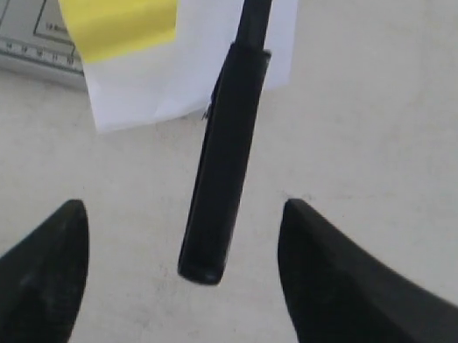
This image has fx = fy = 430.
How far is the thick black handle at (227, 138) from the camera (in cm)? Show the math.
Actual span ≈ 9.7 cm
Edges: (198, 283), (247, 46)
Apparent span = sqrt((247 - 198)^2 + (283 - 46)^2) = 242 px
Distance = focal length * actual span / apparent span = 430 * 9.7 / 242 = 17.2 cm
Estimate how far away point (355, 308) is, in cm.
7.4
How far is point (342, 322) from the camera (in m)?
0.079
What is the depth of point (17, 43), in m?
0.285
